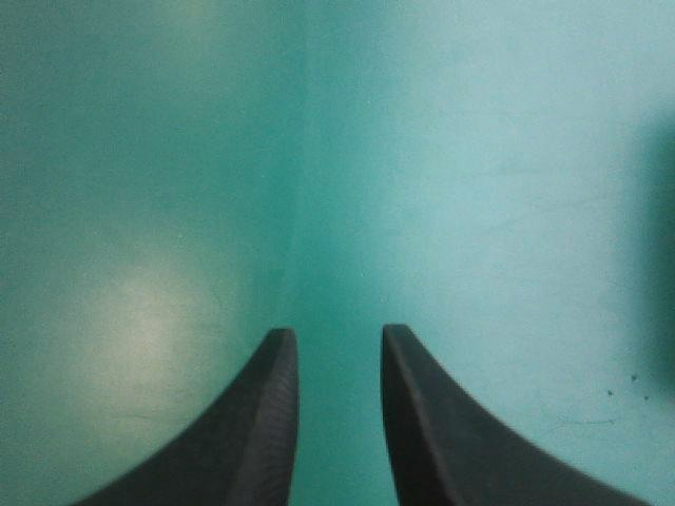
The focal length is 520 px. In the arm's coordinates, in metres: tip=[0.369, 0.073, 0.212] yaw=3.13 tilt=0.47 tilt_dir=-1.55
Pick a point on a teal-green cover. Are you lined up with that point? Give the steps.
Teal-green cover: at (422, 158)
Going straight down, the gripper lands at: (341, 321)
Gap right in the image ≈ 0.042 m
Gap up in the image ≈ 0.079 m
Image right, in the arm's axes = (cos(yaw), sin(yaw)) = (cos(3.13), sin(3.13)) = (-1.000, 0.012)
Image up, in the arm's axes = (-sin(yaw), cos(yaw)) = (-0.012, -1.000)
Move = gap right × image right + gap up × image up = 0.042 × (-1.000, 0.012) + 0.079 × (-0.012, -1.000) = (-0.043, -0.078) m
Target = tip + move = (0.369, 0.073) + (-0.043, -0.078) = (0.326, -0.005) m
Distance to move = √((-0.043)² + (-0.078)²) = 0.089 m
Lined up (within 0.02 m)? 0.089 ≥ 0.02, so no
